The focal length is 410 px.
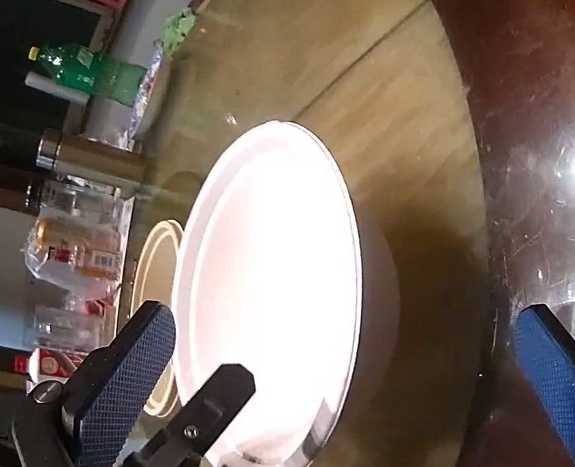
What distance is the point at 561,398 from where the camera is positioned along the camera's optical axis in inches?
3.11

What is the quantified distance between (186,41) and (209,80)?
255 millimetres

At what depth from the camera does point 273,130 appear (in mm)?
171

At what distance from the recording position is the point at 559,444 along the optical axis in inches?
4.89

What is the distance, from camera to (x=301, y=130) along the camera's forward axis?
151mm

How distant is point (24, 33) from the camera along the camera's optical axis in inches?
52.62

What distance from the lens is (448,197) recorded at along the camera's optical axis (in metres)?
0.195

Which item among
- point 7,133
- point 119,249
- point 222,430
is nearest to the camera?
point 222,430

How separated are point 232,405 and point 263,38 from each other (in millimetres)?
389

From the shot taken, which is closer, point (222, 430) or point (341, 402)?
point (341, 402)

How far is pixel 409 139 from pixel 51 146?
1.904 ft

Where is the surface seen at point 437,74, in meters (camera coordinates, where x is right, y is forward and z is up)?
(0.085, 0.212, 0.091)

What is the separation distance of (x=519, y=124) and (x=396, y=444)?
17.3 cm

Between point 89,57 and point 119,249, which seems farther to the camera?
point 89,57

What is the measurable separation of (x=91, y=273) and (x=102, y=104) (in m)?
1.170

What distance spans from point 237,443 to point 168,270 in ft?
0.686

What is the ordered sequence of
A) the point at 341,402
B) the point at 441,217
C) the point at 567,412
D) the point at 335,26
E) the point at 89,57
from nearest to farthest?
the point at 567,412 → the point at 341,402 → the point at 441,217 → the point at 335,26 → the point at 89,57

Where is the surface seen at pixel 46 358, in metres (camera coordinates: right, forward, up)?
(-0.462, 0.660, -0.243)

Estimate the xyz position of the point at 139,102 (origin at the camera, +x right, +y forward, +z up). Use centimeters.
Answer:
(-30.9, 77.1, 25.8)

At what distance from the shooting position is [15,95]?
4.810 feet

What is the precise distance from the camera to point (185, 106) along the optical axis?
605mm

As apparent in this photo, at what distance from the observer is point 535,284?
0.148 meters

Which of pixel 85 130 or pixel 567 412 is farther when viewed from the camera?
pixel 85 130
